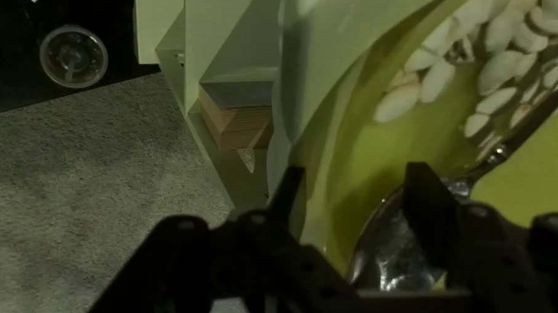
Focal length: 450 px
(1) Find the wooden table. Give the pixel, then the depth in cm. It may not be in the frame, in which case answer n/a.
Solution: n/a
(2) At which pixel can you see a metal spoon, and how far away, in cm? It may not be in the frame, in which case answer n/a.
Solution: (547, 100), 16.8 cm
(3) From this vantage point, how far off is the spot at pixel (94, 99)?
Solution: 127.2 cm
